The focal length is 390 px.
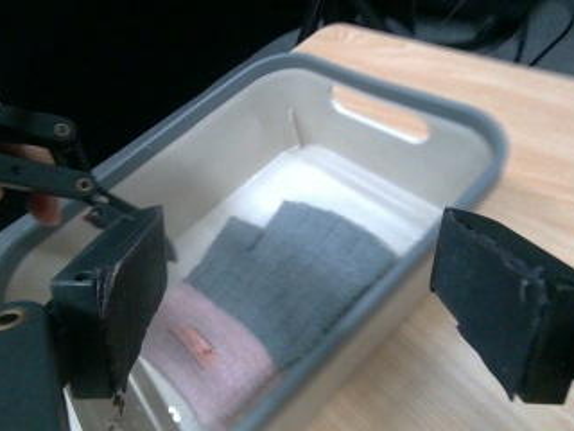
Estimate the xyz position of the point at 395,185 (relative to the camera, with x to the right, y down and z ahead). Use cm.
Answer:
(8.2, -2.2, 30.2)

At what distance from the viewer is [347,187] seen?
31.5 cm

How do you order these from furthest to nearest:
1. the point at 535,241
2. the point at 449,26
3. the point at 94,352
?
the point at 449,26, the point at 535,241, the point at 94,352

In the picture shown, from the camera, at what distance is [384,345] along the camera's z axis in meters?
0.24

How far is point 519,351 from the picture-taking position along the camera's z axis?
0.07m

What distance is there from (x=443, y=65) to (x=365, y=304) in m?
0.31

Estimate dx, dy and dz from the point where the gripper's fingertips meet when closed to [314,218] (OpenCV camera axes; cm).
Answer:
(1.8, -0.4, 17.0)

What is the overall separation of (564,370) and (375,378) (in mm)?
170

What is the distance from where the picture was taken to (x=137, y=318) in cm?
7.6

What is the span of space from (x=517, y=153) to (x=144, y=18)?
43.95 inches

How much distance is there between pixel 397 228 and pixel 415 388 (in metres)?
0.11

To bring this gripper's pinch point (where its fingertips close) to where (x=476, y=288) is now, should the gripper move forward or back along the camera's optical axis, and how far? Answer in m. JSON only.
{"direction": "back", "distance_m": 0.029}

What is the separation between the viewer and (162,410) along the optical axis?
232 mm

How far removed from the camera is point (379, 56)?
0.42 metres

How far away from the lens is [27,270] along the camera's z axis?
0.24 metres

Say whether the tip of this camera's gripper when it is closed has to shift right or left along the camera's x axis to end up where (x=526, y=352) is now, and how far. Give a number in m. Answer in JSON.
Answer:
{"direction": "right", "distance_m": 0.041}

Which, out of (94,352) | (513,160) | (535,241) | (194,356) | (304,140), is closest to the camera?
(94,352)

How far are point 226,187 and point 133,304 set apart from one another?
10.36 inches

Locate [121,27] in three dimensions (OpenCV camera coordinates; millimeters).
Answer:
(-469, -530, 1065)

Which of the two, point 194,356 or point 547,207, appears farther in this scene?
point 547,207

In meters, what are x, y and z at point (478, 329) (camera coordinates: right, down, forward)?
(0.040, 0.024, 0.084)

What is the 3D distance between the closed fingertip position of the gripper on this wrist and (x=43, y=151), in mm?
112

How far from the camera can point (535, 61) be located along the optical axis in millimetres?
1248

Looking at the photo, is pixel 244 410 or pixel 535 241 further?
pixel 535 241

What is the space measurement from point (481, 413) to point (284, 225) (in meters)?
0.16

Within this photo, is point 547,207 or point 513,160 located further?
point 513,160

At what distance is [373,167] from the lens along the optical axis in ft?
1.02
